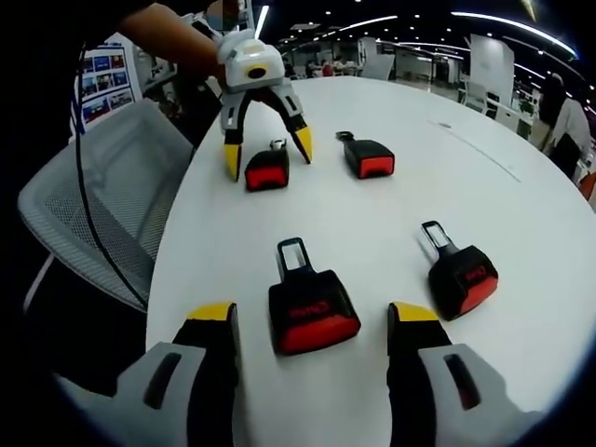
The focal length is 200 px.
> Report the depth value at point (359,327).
10.1 centimetres from the camera.
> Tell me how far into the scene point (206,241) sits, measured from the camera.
Estimated at 18.4 centimetres.
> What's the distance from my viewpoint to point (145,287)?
It's 15.7 centimetres away.
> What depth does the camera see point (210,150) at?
It's roughly 37.3 centimetres from the lens.
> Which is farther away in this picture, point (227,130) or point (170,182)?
Point (170,182) is the farther one.
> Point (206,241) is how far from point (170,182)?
I get 22.5 centimetres.
